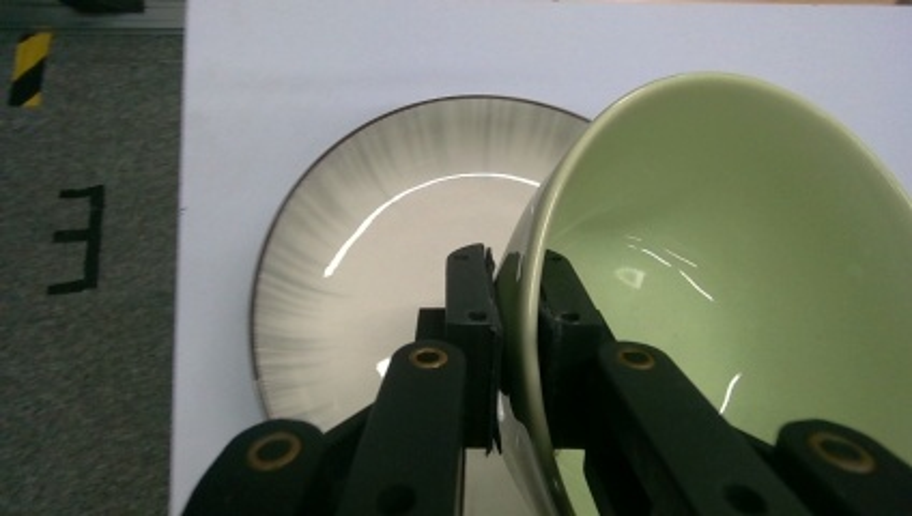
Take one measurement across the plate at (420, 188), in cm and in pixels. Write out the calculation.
True size ≈ 14.6 cm
Opposite edges: (258, 381), (502, 97)
Size in pixels = √((502 - 258)² + (381 - 97)²) = 374 px
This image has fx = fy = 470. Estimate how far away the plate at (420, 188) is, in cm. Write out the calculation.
Distance = focal length × true size / size in pixels = 470 × 14.6 / 374 = 18.3 cm
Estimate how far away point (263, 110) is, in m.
0.21
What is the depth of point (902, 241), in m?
0.10
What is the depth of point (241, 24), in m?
0.23
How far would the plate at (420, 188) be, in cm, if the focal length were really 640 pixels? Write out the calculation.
Distance = focal length × true size / size in pixels = 640 × 14.6 / 374 = 25.0 cm
